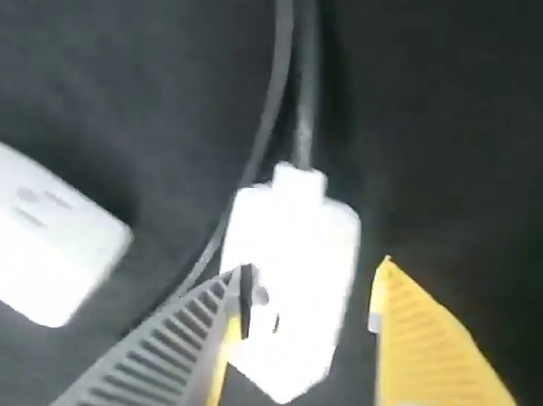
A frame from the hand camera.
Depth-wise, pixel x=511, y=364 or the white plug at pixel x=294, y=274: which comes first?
The white plug at pixel x=294, y=274
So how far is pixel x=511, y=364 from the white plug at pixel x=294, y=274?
0.077m
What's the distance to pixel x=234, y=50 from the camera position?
0.103m
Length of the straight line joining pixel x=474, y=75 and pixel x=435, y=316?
0.053m
